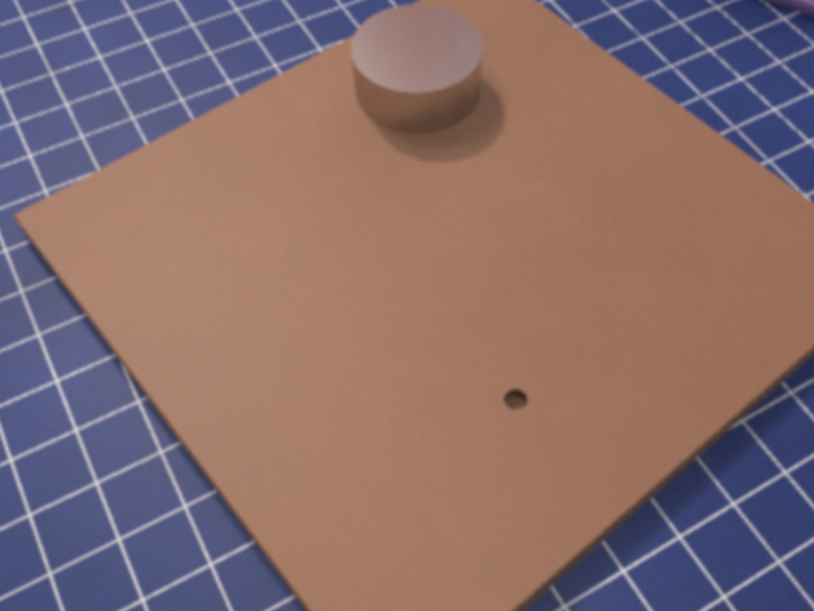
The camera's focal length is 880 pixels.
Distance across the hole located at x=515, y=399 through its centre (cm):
0.6
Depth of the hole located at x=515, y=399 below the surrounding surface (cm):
0.4
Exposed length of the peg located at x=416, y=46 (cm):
1.7
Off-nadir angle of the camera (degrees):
34
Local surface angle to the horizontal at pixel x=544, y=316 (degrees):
0
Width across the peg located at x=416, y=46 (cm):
4.2
